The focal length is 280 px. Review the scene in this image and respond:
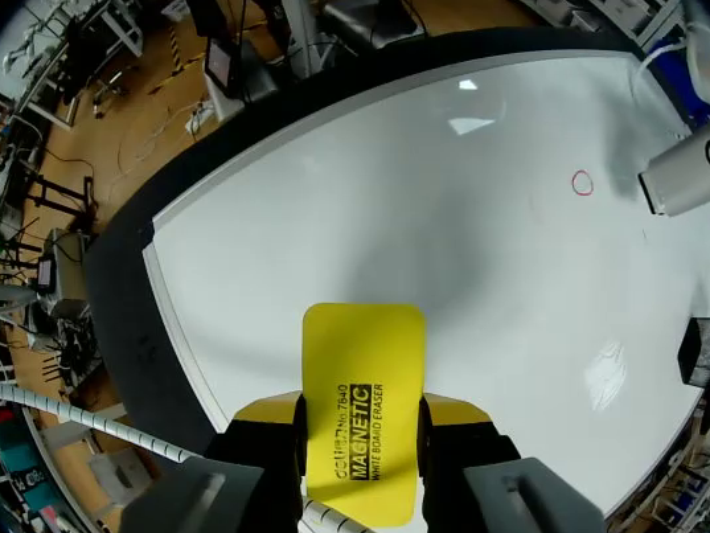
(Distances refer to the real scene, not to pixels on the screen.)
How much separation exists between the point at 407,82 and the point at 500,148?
0.327 feet

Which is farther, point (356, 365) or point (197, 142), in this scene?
point (197, 142)

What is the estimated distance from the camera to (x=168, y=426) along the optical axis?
189mm

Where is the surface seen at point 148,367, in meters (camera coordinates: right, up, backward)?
(-0.195, -0.092, -0.197)

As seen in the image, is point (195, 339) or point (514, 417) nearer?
point (514, 417)

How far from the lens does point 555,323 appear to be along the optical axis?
0.17 meters

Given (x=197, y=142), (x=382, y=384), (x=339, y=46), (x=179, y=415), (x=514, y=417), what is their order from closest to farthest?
(x=382, y=384), (x=514, y=417), (x=179, y=415), (x=197, y=142), (x=339, y=46)

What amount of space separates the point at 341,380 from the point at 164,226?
0.711 feet

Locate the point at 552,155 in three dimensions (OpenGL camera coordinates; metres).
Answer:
(0.175, 0.102, -0.190)

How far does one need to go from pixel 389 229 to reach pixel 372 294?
4.6 cm

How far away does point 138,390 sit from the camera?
197 millimetres

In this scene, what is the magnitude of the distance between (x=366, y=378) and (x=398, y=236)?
0.12m

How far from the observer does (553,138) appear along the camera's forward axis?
0.19m

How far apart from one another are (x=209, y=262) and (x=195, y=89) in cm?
157.1

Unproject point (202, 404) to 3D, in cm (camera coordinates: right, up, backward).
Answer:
(-12.8, -11.3, -18.7)

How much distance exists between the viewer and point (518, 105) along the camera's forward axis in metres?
0.20

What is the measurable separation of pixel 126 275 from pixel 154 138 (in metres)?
1.47

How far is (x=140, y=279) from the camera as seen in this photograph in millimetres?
207

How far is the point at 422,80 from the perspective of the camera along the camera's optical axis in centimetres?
20.7

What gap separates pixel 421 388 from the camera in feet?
0.30

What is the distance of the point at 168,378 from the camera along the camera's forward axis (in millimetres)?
194

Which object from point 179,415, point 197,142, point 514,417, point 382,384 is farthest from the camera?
point 197,142

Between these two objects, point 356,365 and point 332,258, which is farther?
point 332,258
